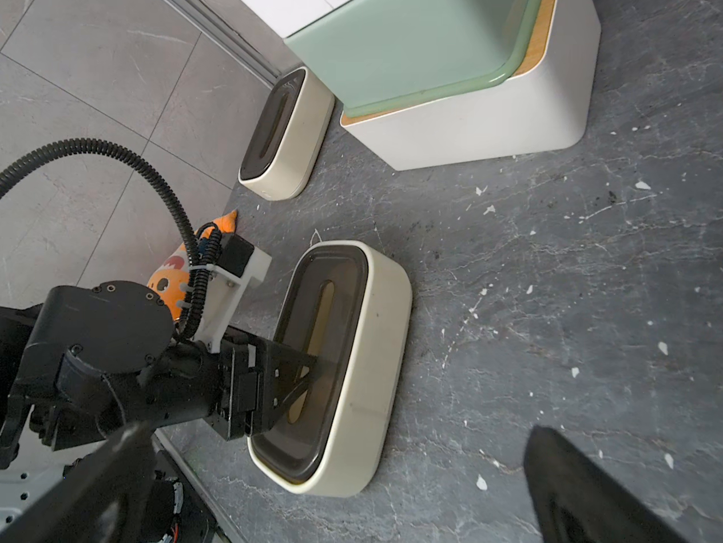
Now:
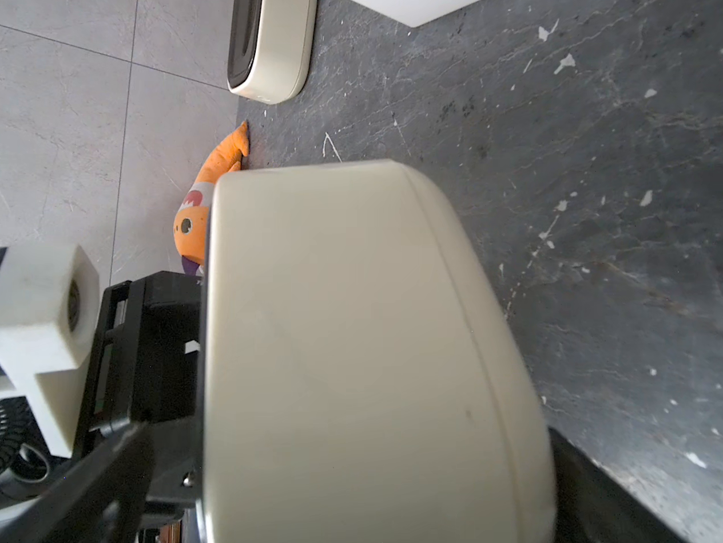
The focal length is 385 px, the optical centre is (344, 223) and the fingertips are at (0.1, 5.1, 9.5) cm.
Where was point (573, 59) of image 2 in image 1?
[494, 208]
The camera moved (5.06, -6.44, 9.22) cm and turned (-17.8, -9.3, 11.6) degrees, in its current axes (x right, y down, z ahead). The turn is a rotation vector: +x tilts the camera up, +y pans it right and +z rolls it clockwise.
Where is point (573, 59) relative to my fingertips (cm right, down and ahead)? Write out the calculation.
In image 1: (494, 208)
Lens distortion: small, but non-square pixels can throw off triangulation
Depth by eye ≈ 20.4 cm
Right of the camera ≈ 12.2 cm
Down from the camera ≈ -8.1 cm
From the fingertips = (right, down, depth) - fingertips = (12.2, -8.1, 20.4) - (0.1, 5.1, 9.5) = (12.1, -13.2, 10.9) cm
If I closed now, would that point be between the fingertips? no
